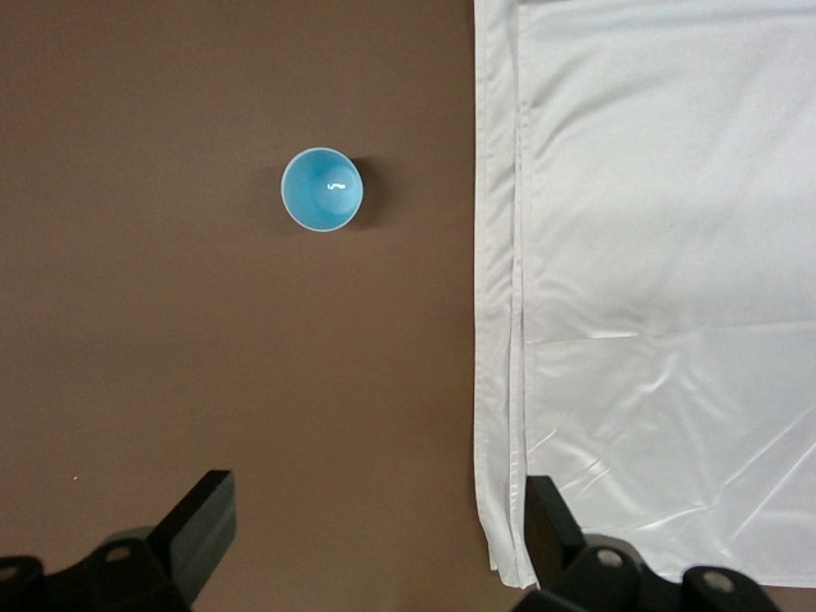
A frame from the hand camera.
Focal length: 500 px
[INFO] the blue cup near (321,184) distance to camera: 54 centimeters
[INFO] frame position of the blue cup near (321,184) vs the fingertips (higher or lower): higher
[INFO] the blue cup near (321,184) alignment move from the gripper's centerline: left 9 centimeters / up 17 centimeters
